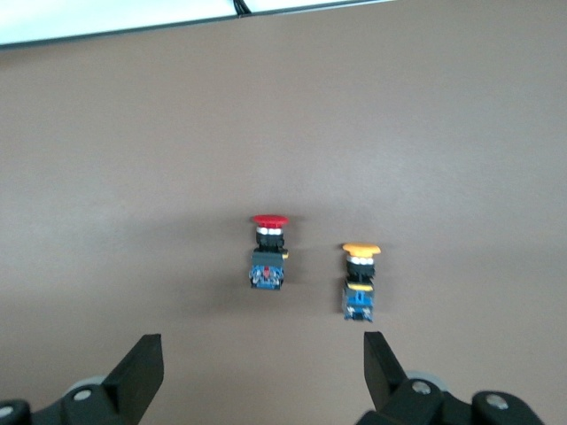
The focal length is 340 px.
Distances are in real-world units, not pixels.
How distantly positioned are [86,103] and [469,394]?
0.55 m

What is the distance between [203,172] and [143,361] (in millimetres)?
288

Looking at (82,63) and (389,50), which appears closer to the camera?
(389,50)

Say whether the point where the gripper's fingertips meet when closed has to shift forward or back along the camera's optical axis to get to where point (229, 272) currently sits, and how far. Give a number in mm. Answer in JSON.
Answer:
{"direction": "forward", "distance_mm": 233}

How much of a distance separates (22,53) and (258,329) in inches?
17.15

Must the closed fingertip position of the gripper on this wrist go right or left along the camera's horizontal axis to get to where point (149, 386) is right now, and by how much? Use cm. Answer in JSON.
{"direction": "left", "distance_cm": 4.3}

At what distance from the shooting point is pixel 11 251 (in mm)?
421

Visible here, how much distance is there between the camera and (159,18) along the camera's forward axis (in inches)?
15.21

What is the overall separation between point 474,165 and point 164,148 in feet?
1.14

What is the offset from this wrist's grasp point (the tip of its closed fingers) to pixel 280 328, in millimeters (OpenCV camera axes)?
(5, 71, 230)

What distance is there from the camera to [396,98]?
1.216ft

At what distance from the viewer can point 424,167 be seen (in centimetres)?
37.1

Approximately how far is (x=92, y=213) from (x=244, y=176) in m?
0.19

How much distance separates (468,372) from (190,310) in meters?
0.32

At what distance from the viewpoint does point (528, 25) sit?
0.35 meters

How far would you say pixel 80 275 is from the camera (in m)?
0.41

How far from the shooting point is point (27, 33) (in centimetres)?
40.0

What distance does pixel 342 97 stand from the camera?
14.80 inches

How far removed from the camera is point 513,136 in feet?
1.18

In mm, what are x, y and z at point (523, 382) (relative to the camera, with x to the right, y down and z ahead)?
(258, 183, 368)

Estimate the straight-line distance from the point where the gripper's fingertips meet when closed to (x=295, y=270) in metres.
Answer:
0.23

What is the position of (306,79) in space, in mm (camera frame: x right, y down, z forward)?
(24, -149, 379)

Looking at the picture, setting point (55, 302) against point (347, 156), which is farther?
point (55, 302)

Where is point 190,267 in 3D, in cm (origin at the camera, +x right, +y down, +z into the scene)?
(-11.2, 6.3, 40.1)
